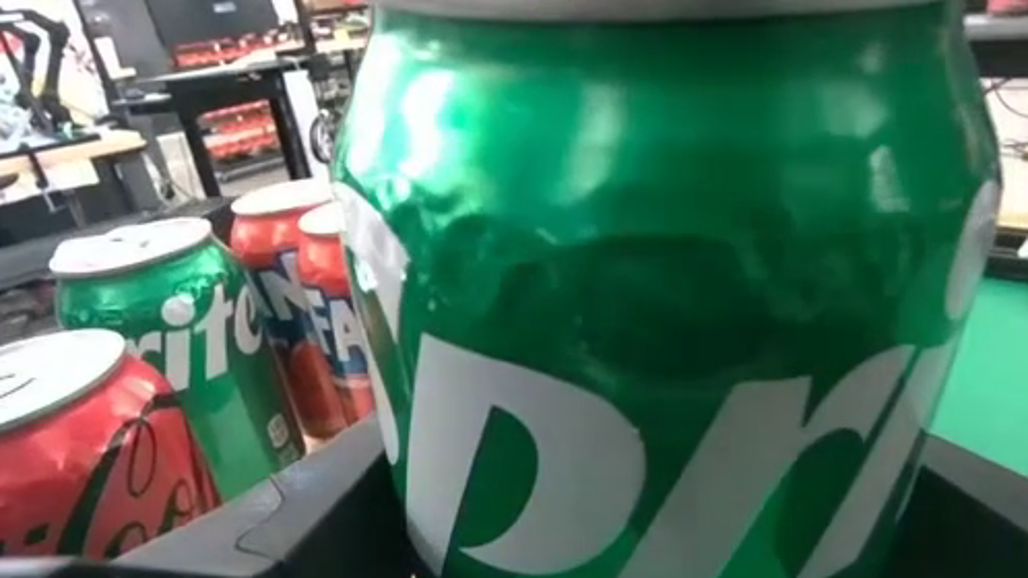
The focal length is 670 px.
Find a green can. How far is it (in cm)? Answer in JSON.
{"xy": [669, 182], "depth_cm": 4.9}
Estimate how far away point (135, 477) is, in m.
0.159
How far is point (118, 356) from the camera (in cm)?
16.7
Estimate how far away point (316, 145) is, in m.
3.247
